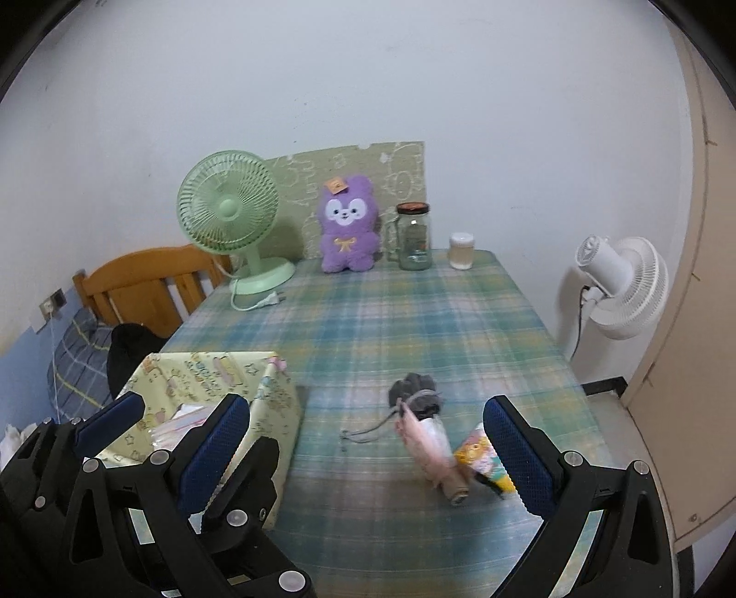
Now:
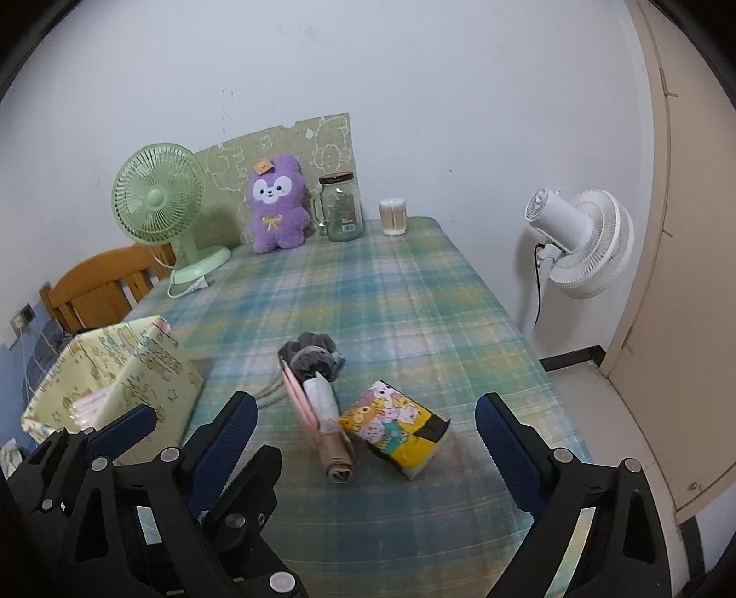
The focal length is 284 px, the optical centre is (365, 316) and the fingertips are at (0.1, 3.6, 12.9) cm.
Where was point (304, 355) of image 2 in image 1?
[420, 398]
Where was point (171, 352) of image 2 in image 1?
[286, 388]
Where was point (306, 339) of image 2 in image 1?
[415, 380]
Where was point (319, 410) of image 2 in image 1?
[440, 447]
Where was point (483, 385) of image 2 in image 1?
[552, 425]
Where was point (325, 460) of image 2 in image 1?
[450, 489]
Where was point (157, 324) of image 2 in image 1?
[273, 362]
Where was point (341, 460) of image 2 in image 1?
[464, 488]
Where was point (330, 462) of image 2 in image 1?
[457, 490]
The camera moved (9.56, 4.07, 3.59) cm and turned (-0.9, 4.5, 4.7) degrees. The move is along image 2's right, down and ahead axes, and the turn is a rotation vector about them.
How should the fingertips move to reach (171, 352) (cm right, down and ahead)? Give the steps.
Same point in image 1: (286, 388)
Lens distortion: too large to triangulate
Depth by eye: about 23.2 cm
Right of the camera: about -19.2 cm
Down from the camera: about 3.6 cm
From the fingertips = (right, down, depth) - fingertips = (-19.2, 3.6, 23.2) - (0.1, 3.6, 12.9) = (-19.3, 0.0, 10.3) cm
Would the fingertips close on that exact spot? no
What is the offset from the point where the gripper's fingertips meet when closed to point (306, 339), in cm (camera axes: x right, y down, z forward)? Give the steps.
Same point in image 1: (415, 380)
Lens distortion: small
With the camera's turn undone = (415, 380) rotated by (0.9, -4.5, -4.7) degrees = (397, 371)
Shift in x = 397 - 306 = 91 px
Pixels from centre = 397 - 365 = 32 px
Depth = (focal length * move right - pixels from centre * move ahead) / shift = (284 * 9.56 - 32 * 3.59) / 91 = (2715.04 - 114.88) / 91 = 2600.16 / 91 = 28.6 cm
Right of the camera = (x - centre x) * depth / focal length = (306 - 365) * 28.6 / 284 = -5.9 cm
Down from the camera = (y - centre y) * depth / focal length = (339 - 316) * 28.6 / 284 = 2.3 cm
From the fingertips = (right, down, depth) - fingertips = (-5.9, 2.3, 28.6) - (0.1, 3.6, 12.9) = (-6.0, -1.3, 15.7) cm
Would the fingertips close on that exact spot? no
